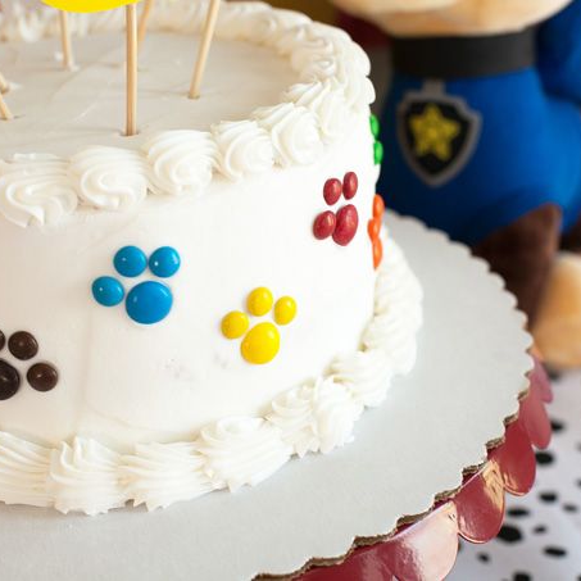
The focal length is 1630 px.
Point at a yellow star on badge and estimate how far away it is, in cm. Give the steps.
Location: (434, 132)
Edges: (425, 108), (445, 160)
Size in pixels = √((445 - 425)² + (160 - 108)²) = 56 px
Real size ≈ 2.3 cm
Distance = focal length × real size / size in pixels = 1630 × 2.3 / 56 = 66.9 cm
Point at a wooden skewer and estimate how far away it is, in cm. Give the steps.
Location: (66, 40)
Edges: (63, 10), (68, 69)
Size in pixels = √((68 - 63)² + (69 - 10)²) = 59 px
Real size ≈ 1.9 cm
Distance = focal length × real size / size in pixels = 1630 × 1.9 / 59 = 52.5 cm
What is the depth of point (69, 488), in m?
0.466
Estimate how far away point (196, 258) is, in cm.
45.8
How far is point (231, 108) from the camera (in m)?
0.493
